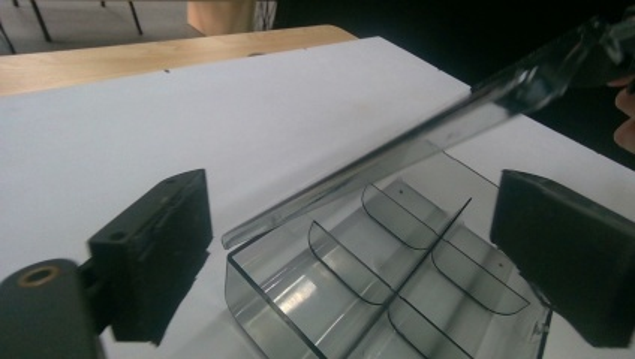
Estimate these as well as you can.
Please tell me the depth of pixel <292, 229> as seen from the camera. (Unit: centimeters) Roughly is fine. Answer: Approx. 21 centimeters.
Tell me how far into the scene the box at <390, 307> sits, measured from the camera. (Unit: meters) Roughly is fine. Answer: Approx. 0.19 meters.
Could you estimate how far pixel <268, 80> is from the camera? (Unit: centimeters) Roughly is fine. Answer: Approx. 36 centimeters.
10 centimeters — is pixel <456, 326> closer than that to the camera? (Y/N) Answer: N.
